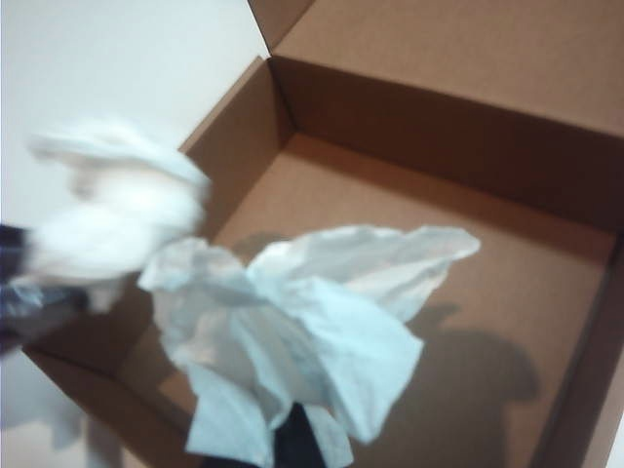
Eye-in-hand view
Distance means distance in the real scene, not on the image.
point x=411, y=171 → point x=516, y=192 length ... 5.7 cm.
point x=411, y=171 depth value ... 25.3 cm.
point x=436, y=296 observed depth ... 21.3 cm.
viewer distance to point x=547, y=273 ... 20.5 cm.
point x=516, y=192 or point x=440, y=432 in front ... Point x=440, y=432.
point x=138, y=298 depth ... 23.3 cm.
